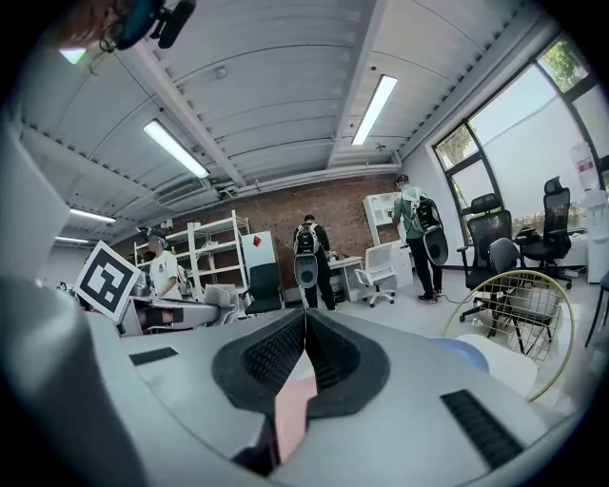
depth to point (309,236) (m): 2.02
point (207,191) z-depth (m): 2.45
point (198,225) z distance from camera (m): 2.36
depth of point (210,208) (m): 2.96
